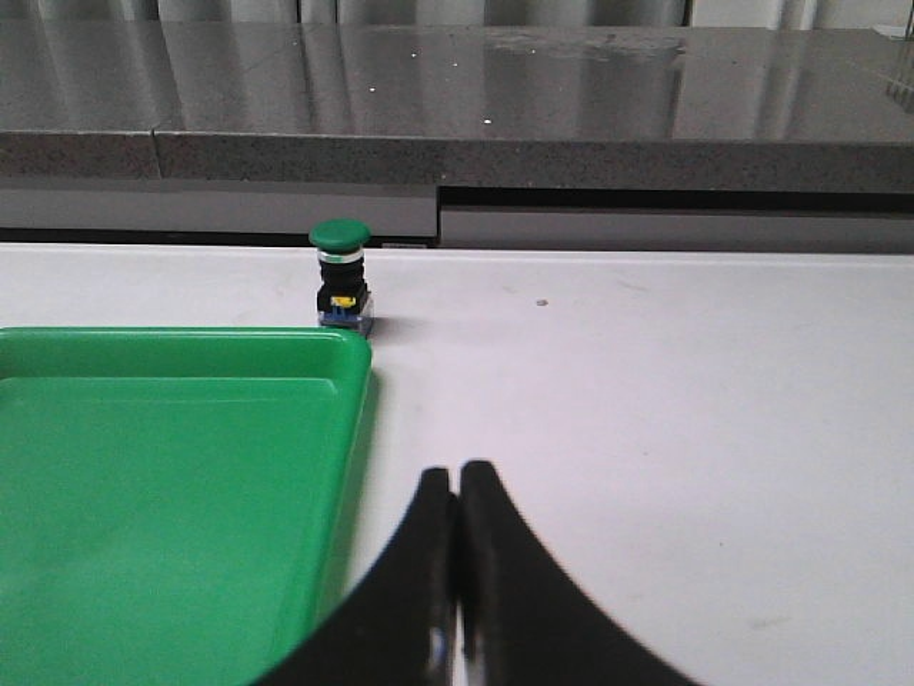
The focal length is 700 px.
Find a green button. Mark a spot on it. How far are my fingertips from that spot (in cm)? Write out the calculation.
Where the fingertips would meet: at (470, 519), depth ≈ 11.7 cm
Green button: at (337, 236), depth ≈ 43.9 cm
Forward = object depth - fingertip depth = 43.9 - 11.7 = 32.2 cm
Right of the fingertips ≈ -7.5 cm
Down from the fingertips ≈ -8.8 cm
Straight-line distance = √(forward² + right² + down²) = √(32.2² + (-7.5)² + (-8.8)²) = 34.2 cm
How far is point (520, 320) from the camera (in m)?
0.498
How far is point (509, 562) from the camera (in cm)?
8.2
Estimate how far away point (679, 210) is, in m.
0.591
